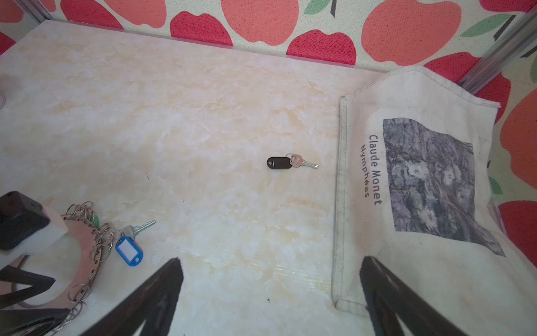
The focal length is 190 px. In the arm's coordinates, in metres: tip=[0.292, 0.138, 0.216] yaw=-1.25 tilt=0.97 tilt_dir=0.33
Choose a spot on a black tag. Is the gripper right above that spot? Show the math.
Black tag: pixel (290, 162)
Where the gripper would land: (269, 269)
Error right in the image ≈ 0.038 m
Error up in the image ≈ 0.163 m
Image right, in the arm's axes = (cos(yaw), sin(yaw)) = (cos(-1.25), sin(-1.25)) = (0.315, -0.949)
Image up, in the arm's axes = (-sin(yaw), cos(yaw)) = (0.949, 0.315)
Move = error right × image right + error up × image up = 0.038 × (0.315, -0.949) + 0.163 × (0.949, 0.315) = (0.167, 0.015) m
Goal = tip + move = (0.292, 0.138) + (0.167, 0.015) = (0.459, 0.153) m
Distance to move = √(0.167² + 0.015²) = 0.168 m
Lined up (within 0.02 m)? 0.168 ≥ 0.02, so no
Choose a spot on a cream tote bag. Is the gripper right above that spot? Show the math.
Cream tote bag: pixel (421, 261)
Where the gripper would land: (269, 269)
Error right in the image ≈ 0.167 m
Error up in the image ≈ 0.006 m
Image right, in the arm's axes = (cos(yaw), sin(yaw)) = (cos(-1.25), sin(-1.25)) = (0.315, -0.949)
Image up, in the arm's axes = (-sin(yaw), cos(yaw)) = (0.949, 0.315)
Move = error right × image right + error up × image up = 0.167 × (0.315, -0.949) + 0.006 × (0.949, 0.315) = (0.058, -0.157) m
Goal = tip + move = (0.292, 0.138) + (0.058, -0.157) = (0.350, -0.019) m
Distance to move = √(0.058² + (-0.157)²) = 0.167 m
Lined up (within 0.02 m)? 0.167 ≥ 0.02, so no
